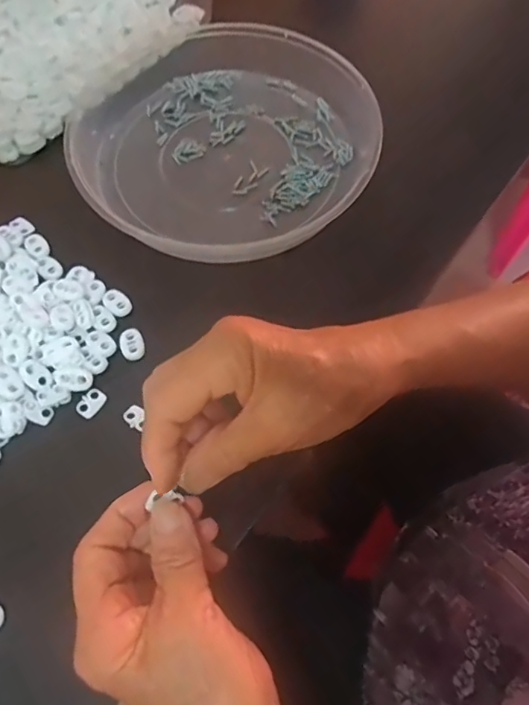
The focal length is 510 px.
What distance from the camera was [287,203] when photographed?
399 millimetres

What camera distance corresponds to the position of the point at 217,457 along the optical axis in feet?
0.775

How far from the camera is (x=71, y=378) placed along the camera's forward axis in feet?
1.069

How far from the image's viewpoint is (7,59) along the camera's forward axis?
1.454 ft

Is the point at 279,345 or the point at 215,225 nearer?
the point at 279,345

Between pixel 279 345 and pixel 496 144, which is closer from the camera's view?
pixel 279 345

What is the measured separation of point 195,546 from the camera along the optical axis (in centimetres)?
23.7

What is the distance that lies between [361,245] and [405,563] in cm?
26.0

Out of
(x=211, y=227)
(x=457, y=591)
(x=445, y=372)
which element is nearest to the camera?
(x=445, y=372)

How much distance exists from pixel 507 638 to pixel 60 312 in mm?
333

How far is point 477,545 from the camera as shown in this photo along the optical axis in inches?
13.65

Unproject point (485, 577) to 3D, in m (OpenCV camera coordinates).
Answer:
(0.137, 0.139, 0.318)

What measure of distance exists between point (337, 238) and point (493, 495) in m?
0.247

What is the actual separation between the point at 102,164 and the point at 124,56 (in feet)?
0.367

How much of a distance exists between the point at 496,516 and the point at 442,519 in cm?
5.4

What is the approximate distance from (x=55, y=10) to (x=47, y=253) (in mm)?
270

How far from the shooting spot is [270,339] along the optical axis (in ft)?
0.715

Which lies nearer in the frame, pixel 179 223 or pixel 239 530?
pixel 179 223

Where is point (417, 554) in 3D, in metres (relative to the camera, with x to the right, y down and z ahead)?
(0.118, 0.156, 0.395)

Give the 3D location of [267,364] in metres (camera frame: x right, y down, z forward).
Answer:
(0.001, 0.005, 0.215)

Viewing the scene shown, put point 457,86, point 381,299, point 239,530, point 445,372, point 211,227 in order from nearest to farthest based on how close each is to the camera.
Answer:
point 445,372
point 211,227
point 381,299
point 239,530
point 457,86

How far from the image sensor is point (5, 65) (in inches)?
17.33

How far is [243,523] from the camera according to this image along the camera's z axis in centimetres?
78.9
